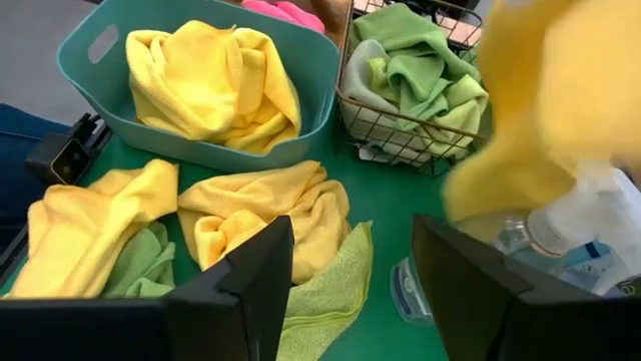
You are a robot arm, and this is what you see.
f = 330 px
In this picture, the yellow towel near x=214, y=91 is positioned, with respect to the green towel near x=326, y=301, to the left.
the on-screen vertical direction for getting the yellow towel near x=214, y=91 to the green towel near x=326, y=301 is down
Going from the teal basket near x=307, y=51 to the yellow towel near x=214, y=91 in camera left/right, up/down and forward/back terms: 10.1 cm to the left, 7.4 cm down and 7.5 cm back.
